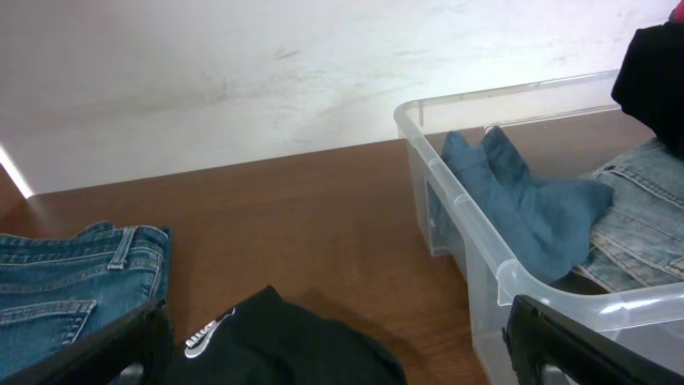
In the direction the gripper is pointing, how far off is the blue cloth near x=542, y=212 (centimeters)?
17.8 cm.
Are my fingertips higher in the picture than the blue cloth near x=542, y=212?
No.
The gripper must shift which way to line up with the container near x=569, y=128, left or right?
Right.
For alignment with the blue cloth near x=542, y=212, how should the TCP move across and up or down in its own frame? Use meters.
Right by 0.164 m, then down by 0.067 m.
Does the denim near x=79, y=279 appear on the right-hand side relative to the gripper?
No.
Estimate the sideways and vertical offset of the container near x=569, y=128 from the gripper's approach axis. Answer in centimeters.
Right by 24.0 cm, then down by 2.7 cm.
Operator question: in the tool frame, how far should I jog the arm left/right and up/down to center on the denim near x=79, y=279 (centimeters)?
Left by 25.5 cm, then down by 14.9 cm.
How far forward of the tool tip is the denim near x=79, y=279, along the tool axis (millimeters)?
190 mm.
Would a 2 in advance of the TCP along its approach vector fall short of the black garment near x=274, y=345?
Yes.
